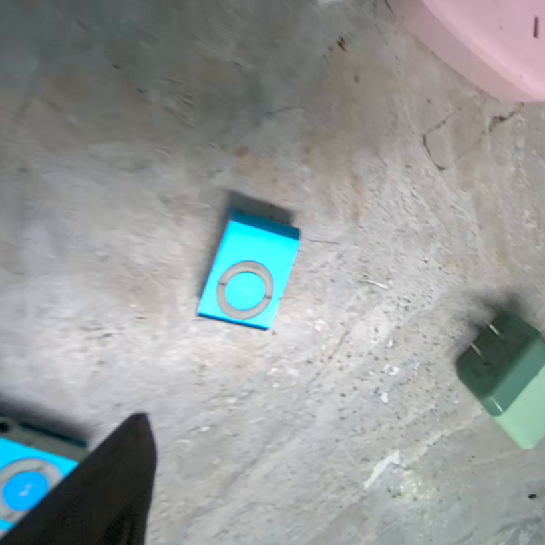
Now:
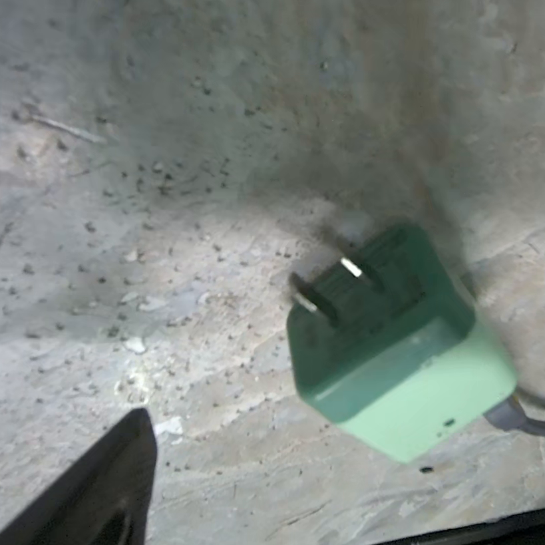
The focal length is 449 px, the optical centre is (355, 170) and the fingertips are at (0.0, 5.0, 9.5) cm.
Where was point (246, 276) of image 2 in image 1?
[435, 351]
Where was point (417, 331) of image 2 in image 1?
[530, 351]
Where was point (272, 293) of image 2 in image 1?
[446, 360]
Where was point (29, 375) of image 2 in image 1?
[336, 421]
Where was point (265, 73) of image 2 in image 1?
[446, 250]
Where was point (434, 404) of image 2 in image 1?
[541, 402]
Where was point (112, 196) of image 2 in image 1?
[386, 313]
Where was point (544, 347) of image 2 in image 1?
out of view
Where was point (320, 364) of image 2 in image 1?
[487, 382]
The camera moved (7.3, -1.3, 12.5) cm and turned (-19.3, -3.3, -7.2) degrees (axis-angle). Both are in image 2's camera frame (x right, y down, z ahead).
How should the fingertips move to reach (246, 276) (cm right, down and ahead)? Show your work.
In image 1: (435, 351)
Lens distortion: small
Corrected for the turn = (435, 351) rotated by (19.3, 3.3, 7.2) degrees = (442, 202)
Shift in x = 442 - 246 = 196 px
Pixels from centre = 442 - 355 = 87 px
Depth = (focal length × move right - pixels from centre × move ahead) / shift = (449 × 7.3 - 87 × 12.5) / 196 = (3277.7 - 1087.5) / 196 = 2190.2 / 196 = 11.2 cm
Right of the camera = (x - centre x) × depth / focal length = (246 - 355) × 11.2 / 449 = -2.7 cm
Down from the camera = (y - centre y) × depth / focal length = (276 - 170) × 11.2 / 449 = 2.6 cm
Offset = (right, down, depth) - fingertips = (-2.7, 2.6, 11.2) - (0.0, 5.0, 9.5) = (-2.7, -2.4, 1.7) cm
If I closed now, would that point be between the fingertips? no
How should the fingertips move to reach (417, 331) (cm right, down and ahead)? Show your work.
In image 1: (530, 351)
Lens distortion: small, but non-square pixels can throw off triangulation
Depth ≈ 9.3 cm
Right of the camera ≈ 1.3 cm
Down from the camera ≈ 3.1 cm
Offset = (right, down, depth) - fingertips = (1.3, 3.1, 9.3) - (0.0, 5.0, 9.5) = (1.3, -1.9, -0.2) cm
If I closed now, would that point be between the fingertips? no
